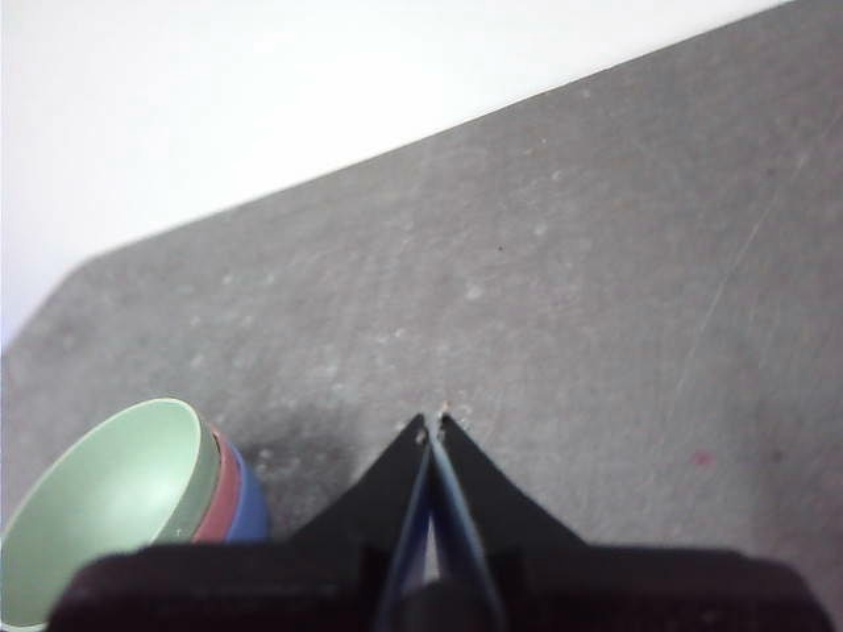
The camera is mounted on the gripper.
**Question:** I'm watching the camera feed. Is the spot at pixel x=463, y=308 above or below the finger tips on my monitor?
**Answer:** above

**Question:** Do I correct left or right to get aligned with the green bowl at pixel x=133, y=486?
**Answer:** left

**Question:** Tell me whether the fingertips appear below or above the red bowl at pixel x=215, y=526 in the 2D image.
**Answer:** above

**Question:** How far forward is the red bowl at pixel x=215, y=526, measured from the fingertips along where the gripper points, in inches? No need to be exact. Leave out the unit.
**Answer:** 6

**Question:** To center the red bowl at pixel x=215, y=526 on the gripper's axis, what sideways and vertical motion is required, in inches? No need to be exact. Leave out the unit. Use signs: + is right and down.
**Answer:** -5, 6

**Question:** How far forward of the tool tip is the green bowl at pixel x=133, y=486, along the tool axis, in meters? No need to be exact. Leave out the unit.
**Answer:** 0.24

